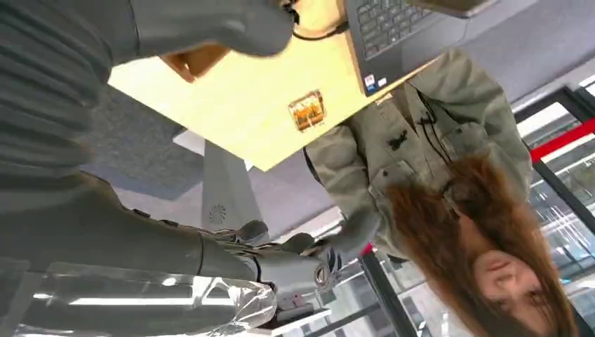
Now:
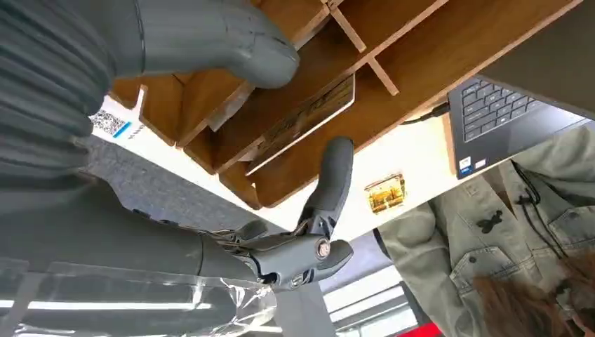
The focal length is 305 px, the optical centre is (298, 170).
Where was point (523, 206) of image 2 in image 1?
[423, 126]
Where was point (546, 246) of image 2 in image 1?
[439, 156]
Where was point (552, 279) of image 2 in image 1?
[441, 180]
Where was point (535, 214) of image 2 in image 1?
[431, 131]
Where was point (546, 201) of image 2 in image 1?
[441, 121]
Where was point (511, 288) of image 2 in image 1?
[412, 191]
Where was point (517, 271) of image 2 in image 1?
[417, 177]
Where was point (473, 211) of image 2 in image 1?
[386, 133]
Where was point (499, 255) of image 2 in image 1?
[405, 167]
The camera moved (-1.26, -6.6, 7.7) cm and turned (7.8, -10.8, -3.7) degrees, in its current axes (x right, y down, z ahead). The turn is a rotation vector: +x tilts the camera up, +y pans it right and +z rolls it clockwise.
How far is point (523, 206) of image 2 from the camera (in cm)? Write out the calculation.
Match in image 1: (423, 126)
Lens distortion: small
Corrected for the turn = (423, 126) rotated by (-7.8, 10.8, 3.7) degrees = (497, 176)
Shift in y = 176 − 206 = -30 px
Pixels from centre = 176 − 170 = 6 px
Depth = (focal length × move down − pixels from centre × move ahead) ÷ shift = (305 × (-6.6) − 6 × 7.7) ÷ (-30) = (-2013 − 46.2) ÷ (-30) = -2059.2 ÷ (-30) = 68.6 cm
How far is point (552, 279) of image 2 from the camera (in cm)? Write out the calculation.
Match in image 1: (441, 180)
Lens distortion: small
Corrected for the turn = (441, 180) rotated by (-7.8, 10.8, 3.7) degrees = (520, 238)
Shift in y = 238 − 279 = -41 px
Pixels from centre = 238 − 170 = 68 px
Depth = (focal length × move down − pixels from centre × move ahead) ÷ shift = (305 × (-6.6) − 68 × 7.7) ÷ (-41) = (-2013 − 523.6) ÷ (-41) = -2536.6 ÷ (-41) = 61.9 cm
